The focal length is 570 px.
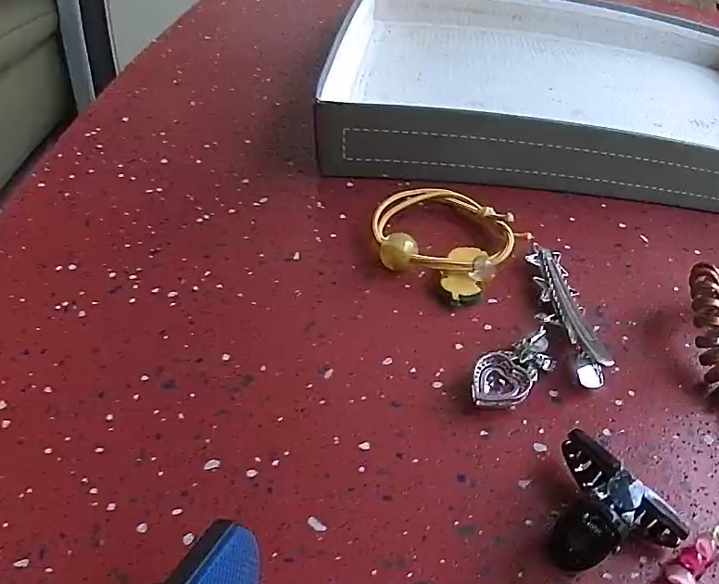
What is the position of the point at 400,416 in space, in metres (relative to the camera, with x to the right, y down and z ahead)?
(0.012, 0.037, 0.166)

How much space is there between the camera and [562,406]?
16.5 cm

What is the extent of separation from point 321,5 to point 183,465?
0.391 m

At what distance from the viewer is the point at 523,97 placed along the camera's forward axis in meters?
0.296

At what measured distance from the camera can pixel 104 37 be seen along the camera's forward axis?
3.302 ft

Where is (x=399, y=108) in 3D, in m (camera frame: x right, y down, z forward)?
(0.014, -0.073, 0.222)

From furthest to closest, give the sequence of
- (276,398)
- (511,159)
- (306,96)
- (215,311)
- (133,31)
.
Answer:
(133,31) > (306,96) > (511,159) > (215,311) > (276,398)

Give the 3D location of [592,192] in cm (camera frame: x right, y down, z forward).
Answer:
(10.2, -4.7, 23.9)

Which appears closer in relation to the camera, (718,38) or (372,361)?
(372,361)

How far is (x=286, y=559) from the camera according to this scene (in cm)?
13.8

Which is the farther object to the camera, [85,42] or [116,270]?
[85,42]

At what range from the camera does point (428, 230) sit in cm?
22.4

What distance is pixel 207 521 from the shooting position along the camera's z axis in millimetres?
146

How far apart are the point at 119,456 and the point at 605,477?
14.3 cm

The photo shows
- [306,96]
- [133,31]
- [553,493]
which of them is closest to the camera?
[553,493]

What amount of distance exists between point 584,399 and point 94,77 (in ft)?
3.993

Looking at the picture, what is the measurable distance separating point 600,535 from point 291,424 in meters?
0.093

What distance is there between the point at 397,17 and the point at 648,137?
237 millimetres

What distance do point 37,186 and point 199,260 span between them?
13.1cm

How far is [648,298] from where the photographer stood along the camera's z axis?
0.196 m

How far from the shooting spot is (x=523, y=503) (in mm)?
144

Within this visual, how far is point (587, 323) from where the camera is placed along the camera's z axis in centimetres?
18.8

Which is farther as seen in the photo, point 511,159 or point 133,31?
point 133,31
